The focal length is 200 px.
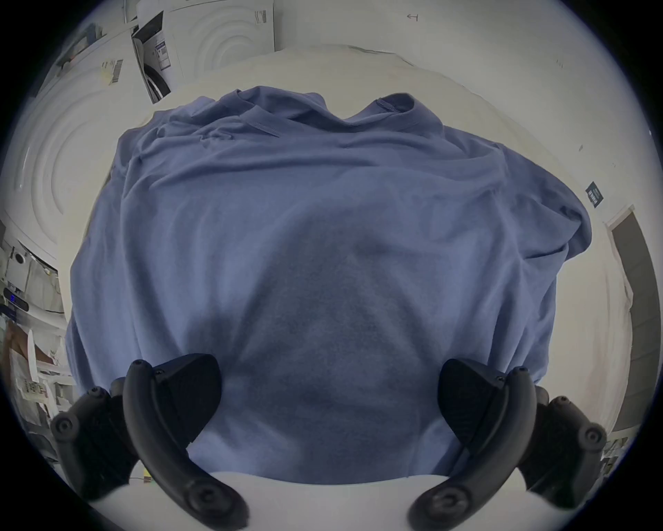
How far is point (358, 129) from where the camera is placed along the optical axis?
0.459ft

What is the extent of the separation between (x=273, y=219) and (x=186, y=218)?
65 millimetres

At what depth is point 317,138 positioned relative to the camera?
12.8 cm

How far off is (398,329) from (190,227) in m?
0.138

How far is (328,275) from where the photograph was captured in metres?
0.100

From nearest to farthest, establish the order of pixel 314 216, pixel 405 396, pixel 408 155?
pixel 405 396, pixel 314 216, pixel 408 155

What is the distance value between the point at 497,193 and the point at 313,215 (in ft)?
0.471

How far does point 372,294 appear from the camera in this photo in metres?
0.095

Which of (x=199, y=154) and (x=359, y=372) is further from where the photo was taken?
(x=199, y=154)

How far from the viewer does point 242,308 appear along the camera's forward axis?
3.70 inches

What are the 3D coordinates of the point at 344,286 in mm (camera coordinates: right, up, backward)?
(6, -10, -97)

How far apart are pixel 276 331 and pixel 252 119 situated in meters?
0.162

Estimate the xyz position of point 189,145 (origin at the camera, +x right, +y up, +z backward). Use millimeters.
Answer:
(-132, 112, -127)

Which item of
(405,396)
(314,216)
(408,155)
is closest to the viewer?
(405,396)

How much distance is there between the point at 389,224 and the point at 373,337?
67 mm

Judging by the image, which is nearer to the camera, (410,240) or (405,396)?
(405,396)

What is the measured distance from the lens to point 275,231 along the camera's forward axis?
0.104m

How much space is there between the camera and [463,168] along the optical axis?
0.121m

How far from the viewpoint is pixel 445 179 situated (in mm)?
122

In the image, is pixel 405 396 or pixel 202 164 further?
pixel 202 164

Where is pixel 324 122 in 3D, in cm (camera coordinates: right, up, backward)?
(-0.7, 12.1, -13.6)

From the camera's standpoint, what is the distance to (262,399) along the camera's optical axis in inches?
3.17

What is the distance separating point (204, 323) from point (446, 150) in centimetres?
21.3
